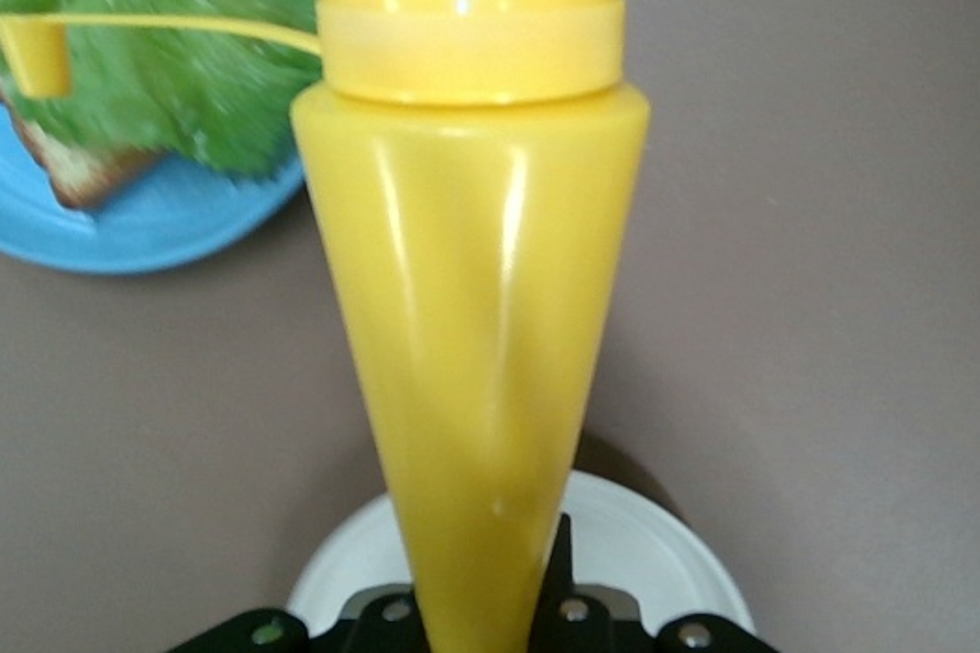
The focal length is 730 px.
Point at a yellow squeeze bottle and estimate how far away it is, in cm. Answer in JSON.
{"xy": [472, 124], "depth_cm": 6.9}
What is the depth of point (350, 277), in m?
0.078
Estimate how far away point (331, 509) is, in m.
0.311
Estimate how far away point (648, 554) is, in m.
0.299
